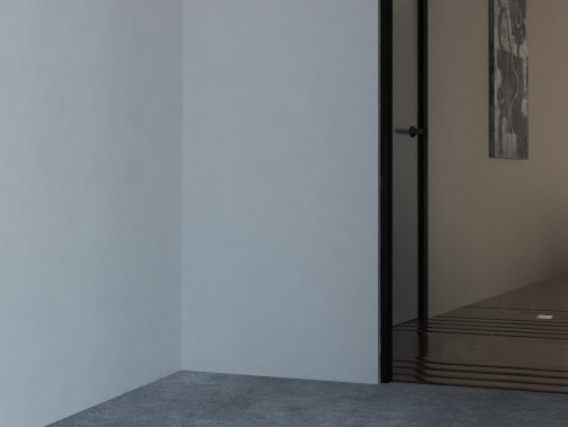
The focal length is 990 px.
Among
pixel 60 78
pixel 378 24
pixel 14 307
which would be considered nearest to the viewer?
pixel 14 307

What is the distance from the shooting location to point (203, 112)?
12.2 feet

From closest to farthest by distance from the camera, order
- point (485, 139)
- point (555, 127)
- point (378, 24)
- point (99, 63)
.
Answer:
1. point (99, 63)
2. point (378, 24)
3. point (485, 139)
4. point (555, 127)

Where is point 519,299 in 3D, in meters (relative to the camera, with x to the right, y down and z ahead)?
(1.42, 0.51, 5.98)

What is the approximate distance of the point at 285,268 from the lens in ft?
11.9

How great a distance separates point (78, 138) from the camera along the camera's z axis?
307 centimetres

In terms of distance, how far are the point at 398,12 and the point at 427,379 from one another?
2048 millimetres

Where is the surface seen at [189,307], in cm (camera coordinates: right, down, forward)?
(-35, 35, 377)

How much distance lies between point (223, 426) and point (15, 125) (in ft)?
3.44

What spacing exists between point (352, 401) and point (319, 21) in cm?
134

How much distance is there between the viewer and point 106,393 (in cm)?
327

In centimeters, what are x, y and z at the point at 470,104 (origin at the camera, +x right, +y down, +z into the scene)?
(109, -64, 571)

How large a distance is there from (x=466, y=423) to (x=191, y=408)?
0.85 m

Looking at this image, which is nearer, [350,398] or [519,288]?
[350,398]

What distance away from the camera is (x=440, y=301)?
531cm

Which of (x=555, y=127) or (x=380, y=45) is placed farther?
(x=555, y=127)

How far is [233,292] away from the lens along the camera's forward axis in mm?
3703

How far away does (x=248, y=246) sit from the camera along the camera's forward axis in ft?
12.1

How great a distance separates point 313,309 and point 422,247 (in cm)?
169

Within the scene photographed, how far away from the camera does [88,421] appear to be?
300 cm

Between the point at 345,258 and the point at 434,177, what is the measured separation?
5.91 feet

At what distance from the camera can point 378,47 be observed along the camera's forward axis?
348cm

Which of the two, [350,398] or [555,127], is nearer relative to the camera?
[350,398]
